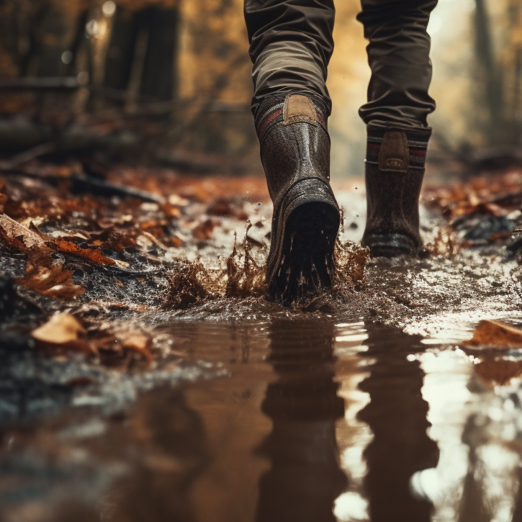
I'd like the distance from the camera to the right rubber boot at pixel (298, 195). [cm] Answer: 111.5
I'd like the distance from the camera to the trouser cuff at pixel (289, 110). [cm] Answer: 122.5
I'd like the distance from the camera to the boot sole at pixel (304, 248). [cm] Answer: 112.9
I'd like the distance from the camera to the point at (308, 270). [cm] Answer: 115.3
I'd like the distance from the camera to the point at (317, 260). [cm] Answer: 114.9
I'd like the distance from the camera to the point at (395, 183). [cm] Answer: 154.5
